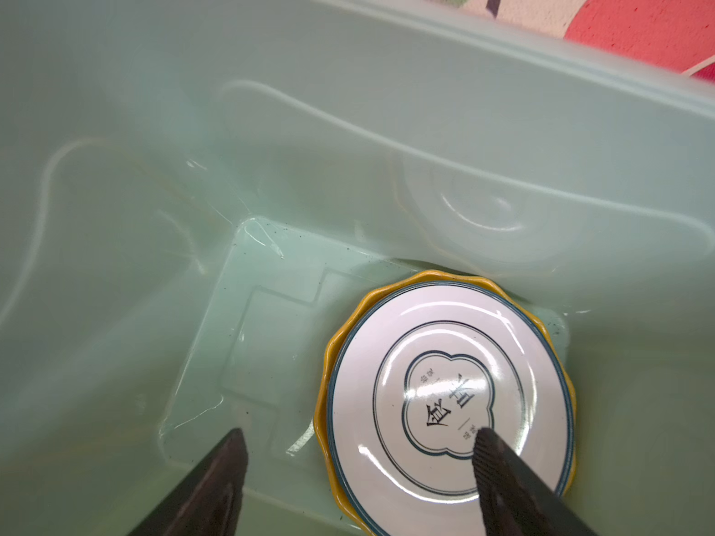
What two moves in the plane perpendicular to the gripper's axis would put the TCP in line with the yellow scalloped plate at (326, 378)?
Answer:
2.4 centimeters left, 8.5 centimeters down.
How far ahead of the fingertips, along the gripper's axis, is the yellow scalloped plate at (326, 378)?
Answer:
Approximately 10.9 centimeters.
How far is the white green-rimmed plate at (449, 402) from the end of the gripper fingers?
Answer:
Approximately 16.3 centimeters.
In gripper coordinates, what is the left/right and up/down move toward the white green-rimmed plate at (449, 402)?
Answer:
6.9 centimeters right, 10.4 centimeters down.
